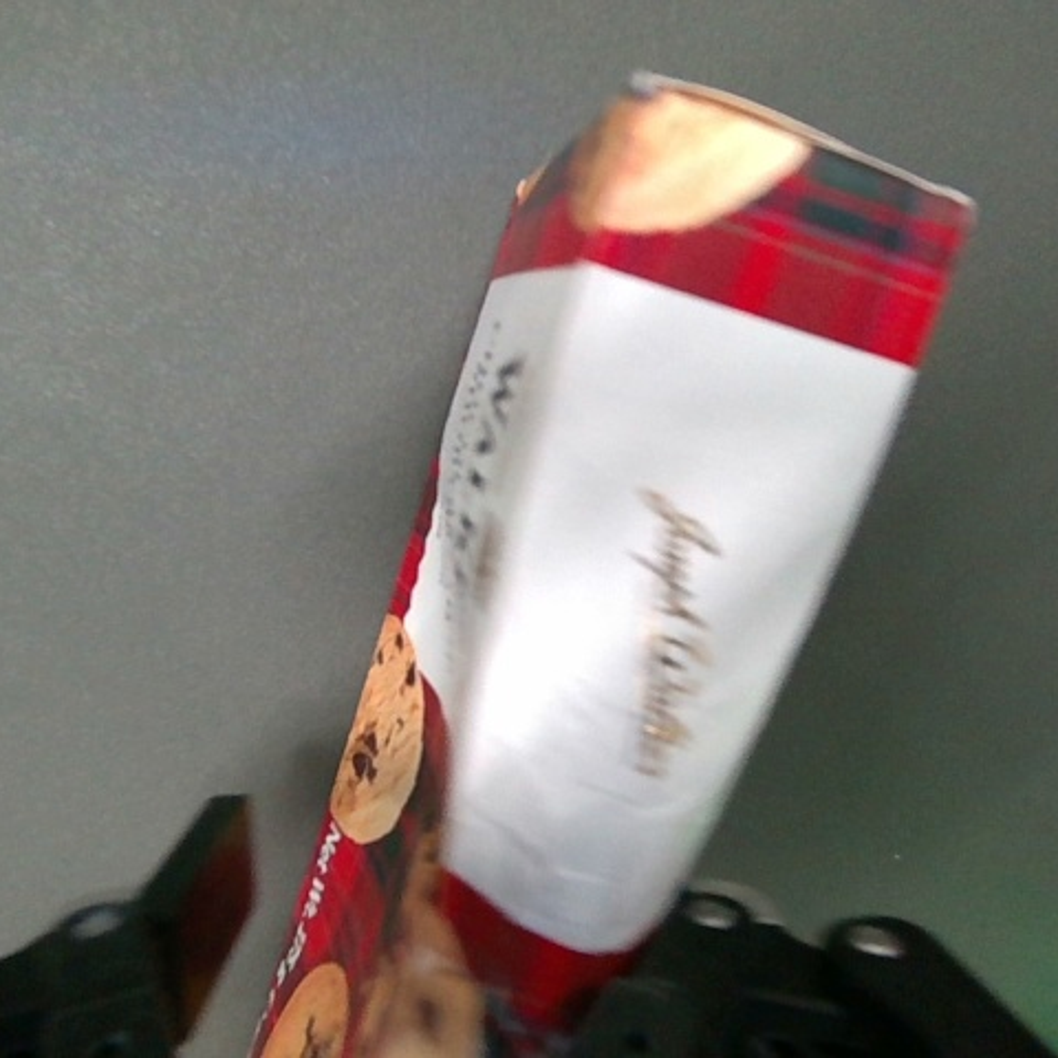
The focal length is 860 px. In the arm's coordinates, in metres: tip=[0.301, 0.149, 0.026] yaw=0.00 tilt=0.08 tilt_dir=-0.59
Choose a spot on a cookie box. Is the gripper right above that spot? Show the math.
Cookie box: pixel (719, 285)
Going straight down, the gripper lands at: (419, 814)
Gap right in the picture ≈ 0.033 m
Gap up in the picture ≈ 0.092 m
Picture right, in the arm's axes = (cos(yaw), sin(yaw)) = (cos(0.00), sin(0.00)) = (1.000, 0.000)
Picture up, in the arm's axes = (-sin(yaw), cos(yaw)) = (0.000, 1.000)
Move = gap right · picture right + gap up · picture up = 0.033 · (1.000, 0.000) + 0.092 · (0.000, 1.000) = (0.033, 0.092) m
New position = tip + move = (0.301, 0.149) + (0.033, 0.092) = (0.334, 0.241) m
Length of the move = √(0.033² + 0.092²) = 0.098 m
Lined up (within 0.02 m)? 0.098 ≥ 0.02, so no
